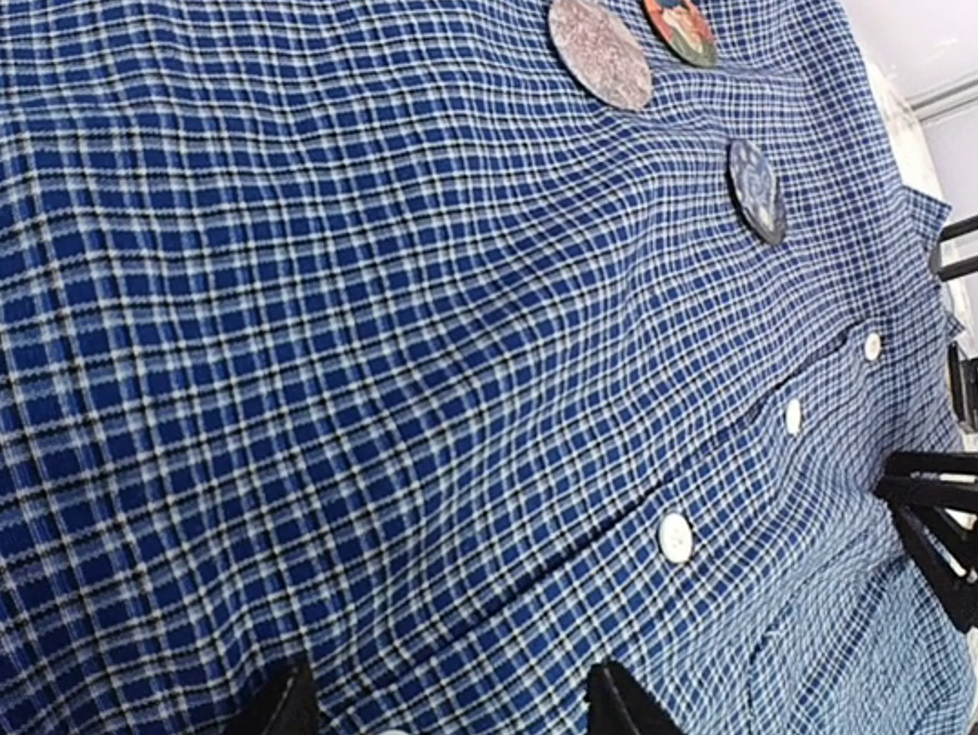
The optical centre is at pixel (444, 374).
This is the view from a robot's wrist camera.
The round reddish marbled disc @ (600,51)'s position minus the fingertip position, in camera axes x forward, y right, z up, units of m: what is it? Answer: (0.077, 0.048, 0.154)
